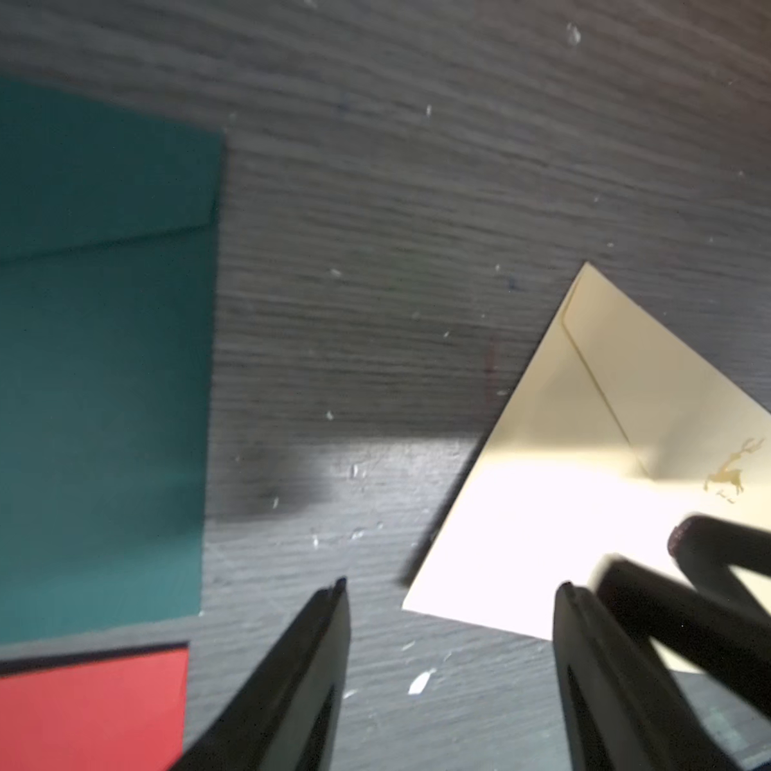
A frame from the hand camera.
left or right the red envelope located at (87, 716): left
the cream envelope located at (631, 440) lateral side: right
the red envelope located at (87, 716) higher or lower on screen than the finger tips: lower
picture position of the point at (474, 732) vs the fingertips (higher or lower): lower
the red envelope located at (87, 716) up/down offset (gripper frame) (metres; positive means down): 0.033
